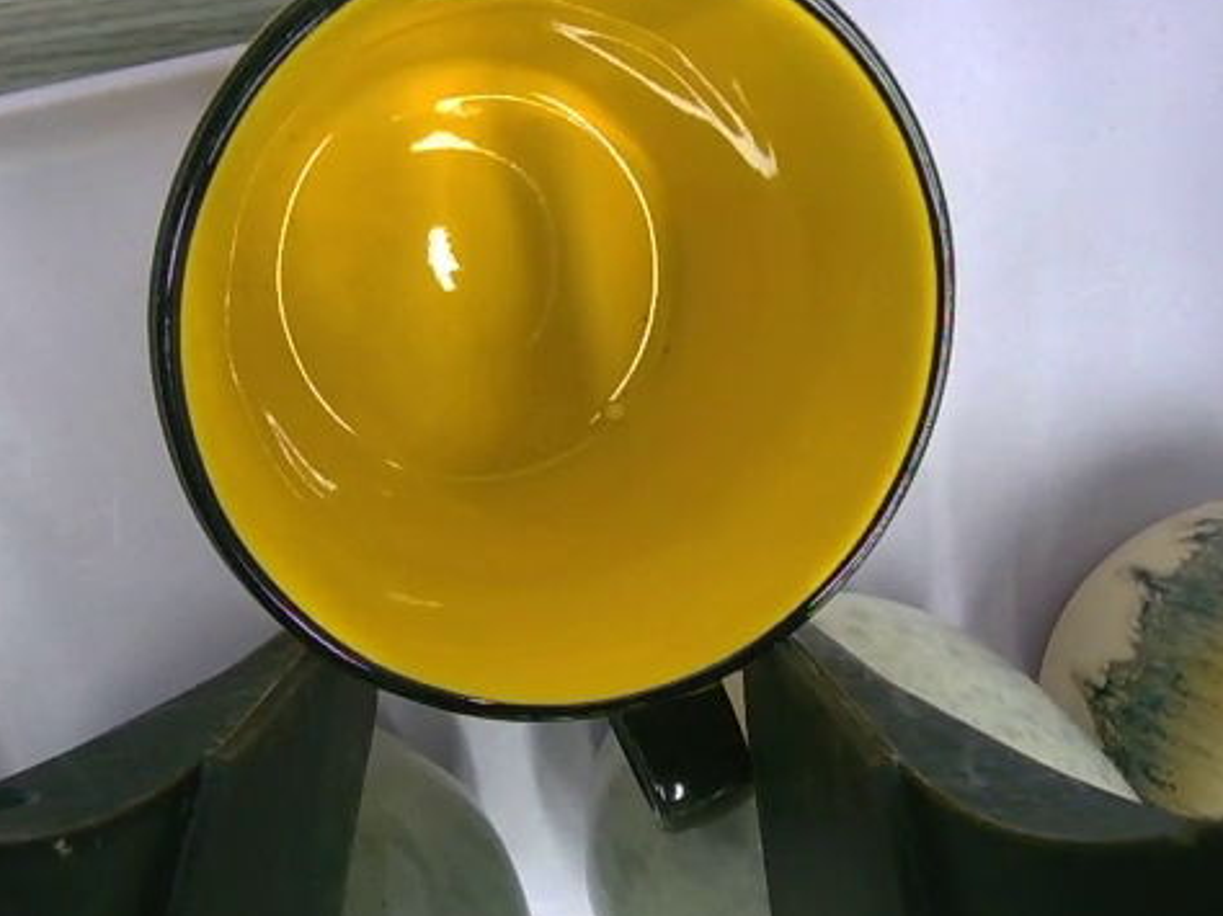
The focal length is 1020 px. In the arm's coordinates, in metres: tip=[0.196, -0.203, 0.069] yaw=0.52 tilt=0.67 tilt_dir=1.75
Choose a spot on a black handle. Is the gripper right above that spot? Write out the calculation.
Black handle: pixel (685, 744)
Going straight down, the gripper lands at: (553, 617)
Error right in the image ~ 0.014 m
Error up in the image ~ -0.012 m
Image right, in the arm's axes = (cos(yaw), sin(yaw)) = (cos(0.52), sin(0.52)) = (0.868, 0.497)
Image up, in the arm's axes = (-sin(yaw), cos(yaw)) = (-0.497, 0.868)
Move = error right * image right + error up * image up = 0.014 * (0.868, 0.497) + (-0.012) * (-0.497, 0.868) = (0.018, -0.003) m
Goal = tip + move = (0.196, -0.203) + (0.018, -0.003) = (0.214, -0.206) m
Distance to move = sqrt(0.018**2 + (-0.003)**2) = 0.018 m
Lined up (within 0.02 m)? 0.018 < 0.02, so yes
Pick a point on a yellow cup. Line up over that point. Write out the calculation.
Yellow cup: pixel (553, 264)
Going straight down, the gripper lands at: (553, 617)
Error right in the image ~ 0.009 m
Error up in the image ~ 0.050 m
Image right, in the arm's axes = (cos(yaw), sin(yaw)) = (cos(0.52), sin(0.52)) = (0.868, 0.497)
Image up, in the arm's axes = (-sin(yaw), cos(yaw)) = (-0.497, 0.868)
Move = error right * image right + error up * image up = 0.009 * (0.868, 0.497) + 0.050 * (-0.497, 0.868) = (-0.017, 0.048) m
Goal = tip + move = (0.196, -0.203) + (-0.017, 0.048) = (0.179, -0.155) m
Distance to move = sqrt((-0.017)**2 + 0.048**2) = 0.051 m
Lined up already (within 0.02 m)? 0.051 >= 0.02, so no
